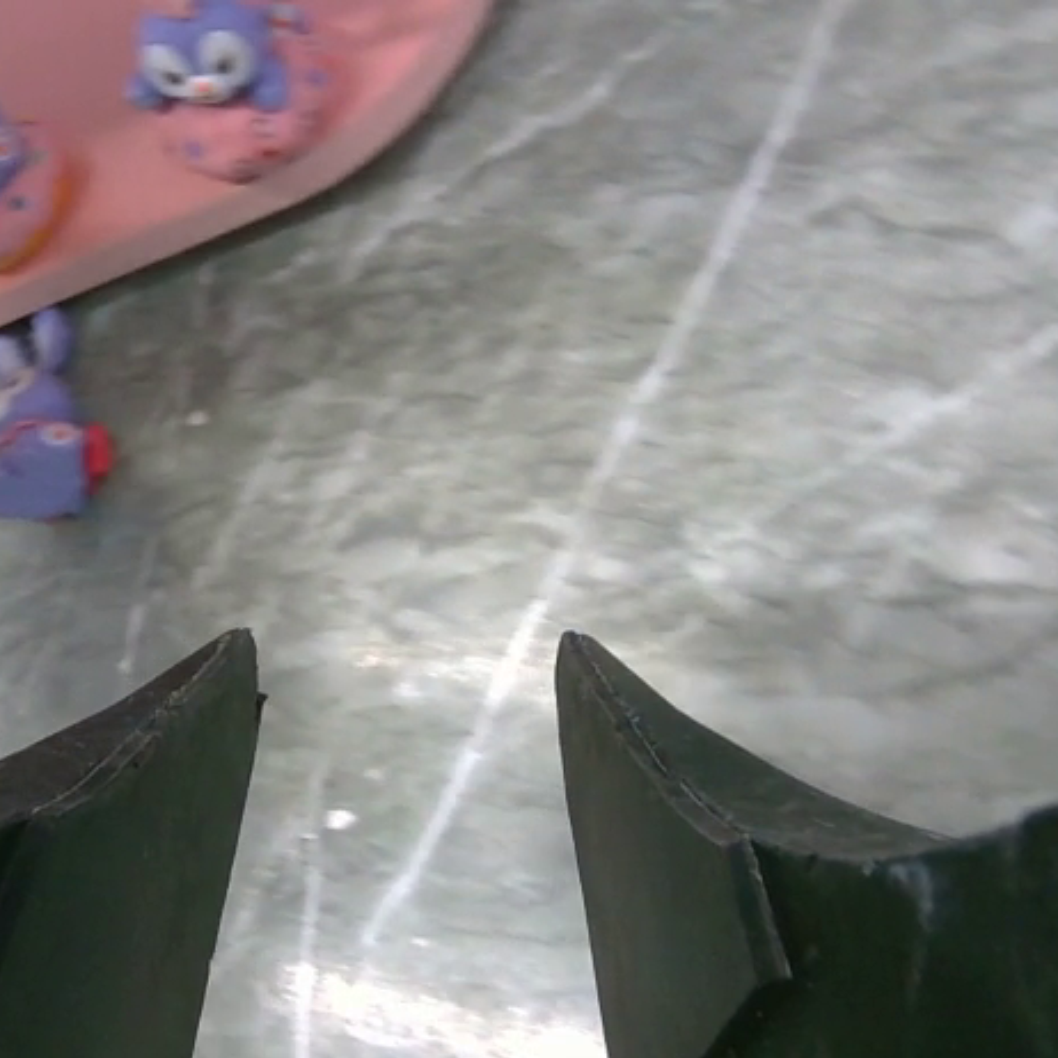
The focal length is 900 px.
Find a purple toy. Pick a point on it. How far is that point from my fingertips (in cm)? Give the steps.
Where the fingertips would meet: at (404, 657), depth: about 14.9 cm
Purple toy: at (207, 56), depth: about 24.1 cm
Forward = object depth - fingertip depth = 24.1 - 14.9 = 9.2 cm
Right of the fingertips: about -5.6 cm
Down from the fingertips: about -15.0 cm
Straight-line distance = sqrt(forward^2 + right^2 + down^2) = sqrt(9.2^2 + (-5.6)^2 + (-15.0)^2) = 18.5 cm
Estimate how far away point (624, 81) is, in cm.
27.4
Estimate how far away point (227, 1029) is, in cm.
24.0
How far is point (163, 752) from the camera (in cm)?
10.1
